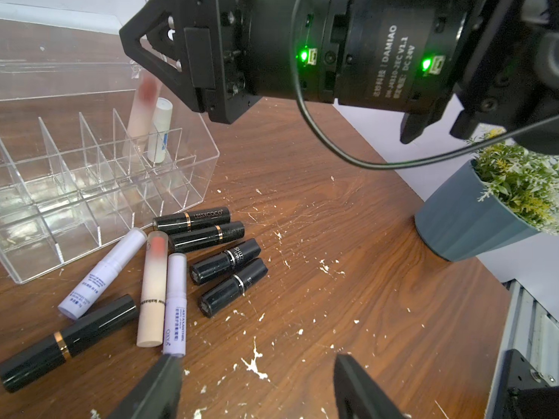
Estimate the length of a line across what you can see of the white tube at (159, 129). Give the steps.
Real size ≈ 7.0 cm
Opposite edges: (154, 163), (164, 98)
Size in pixels = √((164 − 154)² + (163 − 98)²) = 66 px
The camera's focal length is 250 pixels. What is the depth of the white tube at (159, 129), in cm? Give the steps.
Distance from the camera = focal length × real size / size in pixels = 250 × 7.0 / 66 = 26.5 cm
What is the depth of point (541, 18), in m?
0.09
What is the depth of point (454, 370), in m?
0.32
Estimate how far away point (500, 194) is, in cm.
35.9
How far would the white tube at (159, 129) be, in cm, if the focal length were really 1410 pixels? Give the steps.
Distance from the camera = focal length × real size / size in pixels = 1410 × 7.0 / 66 = 149.5 cm
